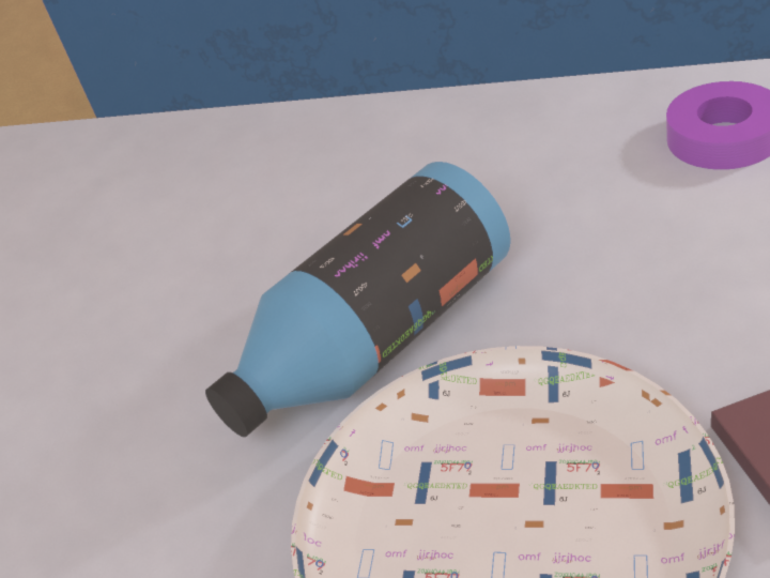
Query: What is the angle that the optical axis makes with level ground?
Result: 40°
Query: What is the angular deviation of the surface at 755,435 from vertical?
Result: 90°
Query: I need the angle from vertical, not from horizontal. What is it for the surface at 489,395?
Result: 66°
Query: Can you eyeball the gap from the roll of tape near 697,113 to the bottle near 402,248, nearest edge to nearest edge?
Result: 0.138 m
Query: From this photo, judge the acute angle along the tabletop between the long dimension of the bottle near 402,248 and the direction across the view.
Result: 46°
